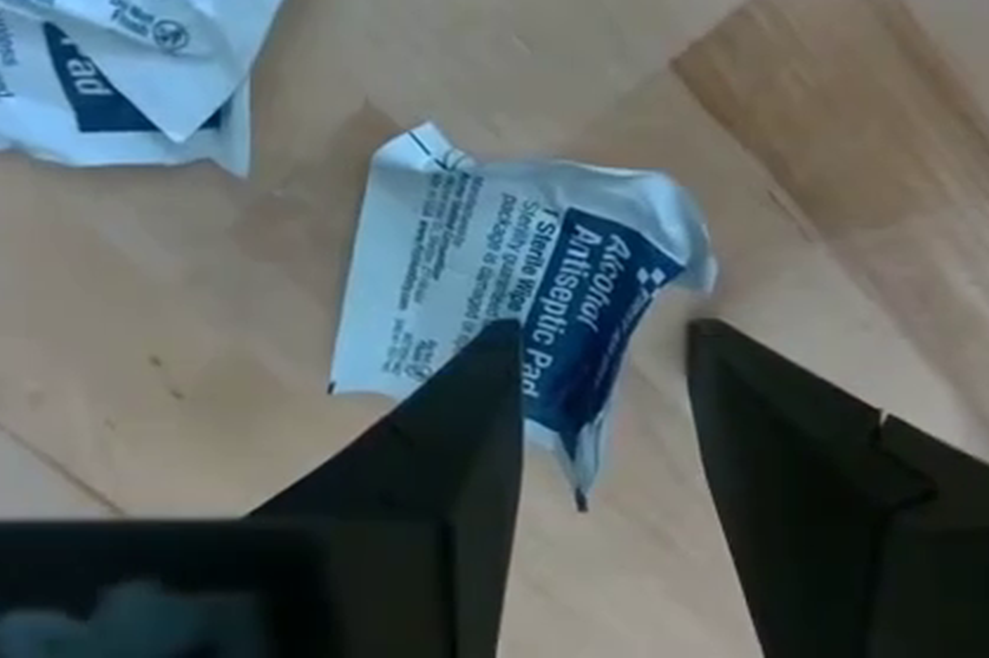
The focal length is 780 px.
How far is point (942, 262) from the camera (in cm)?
10.1
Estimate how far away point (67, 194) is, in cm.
10.2
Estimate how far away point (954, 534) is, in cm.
5.1
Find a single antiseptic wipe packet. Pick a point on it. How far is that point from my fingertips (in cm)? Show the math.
Where the fingertips would meet: at (632, 367), depth ≈ 10.9 cm
Single antiseptic wipe packet: at (508, 270), depth ≈ 10.4 cm
Ahead = object depth - fingertip depth = 10.4 - 10.9 = -0.5 cm
Right of the fingertips ≈ -1.7 cm
Down from the fingertips ≈ -1.4 cm
Distance = √(ahead² + right² + down²) = √((-0.5)² + (-1.7)² + (-1.4)²) = 2.3 cm
